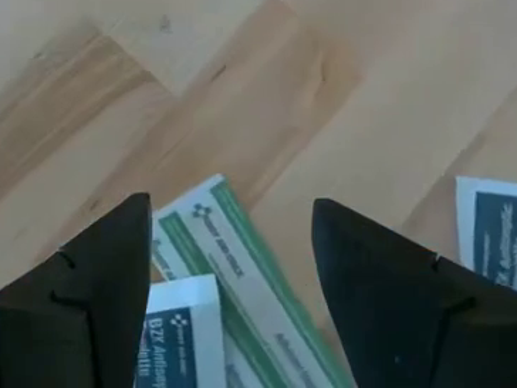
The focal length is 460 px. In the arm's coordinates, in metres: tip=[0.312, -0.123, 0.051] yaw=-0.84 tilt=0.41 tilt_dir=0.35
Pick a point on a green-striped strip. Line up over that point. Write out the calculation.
Green-striped strip: at (226, 253)
Where the gripper would land: (206, 198)
Offset right in the picture: about 0.007 m
Offset up in the picture: about -0.019 m
Picture right, in the arm's axes = (cos(yaw), sin(yaw)) = (cos(-0.84), sin(-0.84)) = (0.667, -0.745)
Picture up, in the arm's axes = (-sin(yaw), cos(yaw)) = (0.745, 0.667)
Move = offset right * picture right + offset up * picture up = 0.007 * (0.667, -0.745) + (-0.019) * (0.745, 0.667) = (-0.009, -0.018) m
Target = tip + move = (0.312, -0.123) + (-0.009, -0.018) = (0.303, -0.141) m
Length of the move = sqrt((-0.009)^2 + (-0.018)^2) = 0.02012 m
Lined up to begin with (within 0.02 m)? 0.02012 >= 0.02, so no
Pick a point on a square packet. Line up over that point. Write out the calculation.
Square packet: at (185, 338)
Where the gripper would land: (206, 198)
Offset right in the picture: about -0.007 m
Offset up in the picture: about -0.045 m
Picture right, in the arm's axes = (cos(yaw), sin(yaw)) = (cos(-0.84), sin(-0.84)) = (0.667, -0.745)
Picture up, in the arm's axes = (-sin(yaw), cos(yaw)) = (0.745, 0.667)
Move = offset right * picture right + offset up * picture up = -0.007 * (0.667, -0.745) + (-0.045) * (0.745, 0.667) = (-0.038, -0.025) m
Target = tip + move = (0.312, -0.123) + (-0.038, -0.025) = (0.274, -0.148) m
Length of the move = sqrt((-0.038)^2 + (-0.025)^2) = 0.045 m
Lined up to begin with (within 0.02 m)? 0.045 >= 0.02, so no
